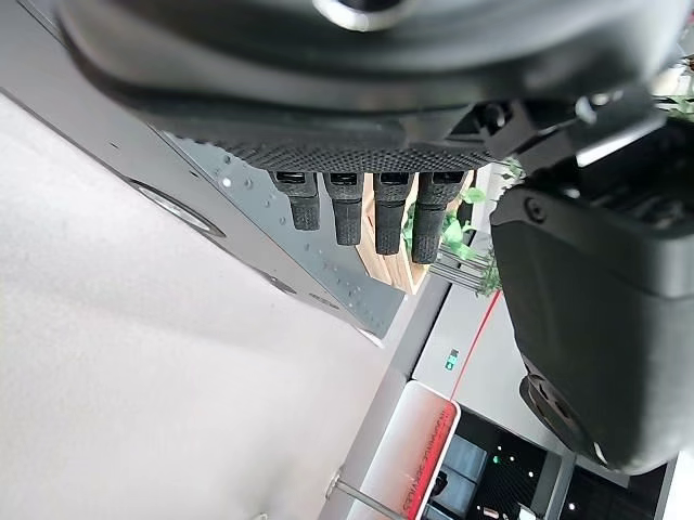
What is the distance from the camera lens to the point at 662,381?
0.205 feet

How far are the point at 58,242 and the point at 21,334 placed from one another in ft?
0.59

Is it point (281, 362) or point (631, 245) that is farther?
point (281, 362)

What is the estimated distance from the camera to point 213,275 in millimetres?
926

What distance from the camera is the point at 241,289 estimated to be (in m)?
1.04

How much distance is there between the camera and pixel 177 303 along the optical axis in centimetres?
85.5

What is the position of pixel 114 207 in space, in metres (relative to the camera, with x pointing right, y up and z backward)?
(-0.492, 0.126, -0.651)

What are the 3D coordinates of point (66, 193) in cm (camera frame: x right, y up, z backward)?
(-52.1, 13.6, -57.7)

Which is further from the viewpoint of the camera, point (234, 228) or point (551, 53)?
point (234, 228)

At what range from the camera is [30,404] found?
637 millimetres

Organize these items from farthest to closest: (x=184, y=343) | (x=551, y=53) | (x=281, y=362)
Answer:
1. (x=281, y=362)
2. (x=184, y=343)
3. (x=551, y=53)

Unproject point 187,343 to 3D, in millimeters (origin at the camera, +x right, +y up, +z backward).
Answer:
(-499, -203, -928)

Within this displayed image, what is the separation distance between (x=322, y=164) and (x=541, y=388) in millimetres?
84

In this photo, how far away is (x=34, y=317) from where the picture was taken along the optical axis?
1.958 ft

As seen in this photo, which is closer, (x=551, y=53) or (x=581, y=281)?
(x=551, y=53)

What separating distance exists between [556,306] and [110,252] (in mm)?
822

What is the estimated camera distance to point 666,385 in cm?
6.3

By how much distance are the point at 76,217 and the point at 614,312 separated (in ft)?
2.60

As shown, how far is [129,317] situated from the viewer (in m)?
0.76

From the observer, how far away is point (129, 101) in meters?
0.05

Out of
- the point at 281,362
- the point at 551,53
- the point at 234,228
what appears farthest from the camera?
the point at 281,362

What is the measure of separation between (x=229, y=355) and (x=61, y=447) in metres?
0.46

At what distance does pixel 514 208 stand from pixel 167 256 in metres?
0.87
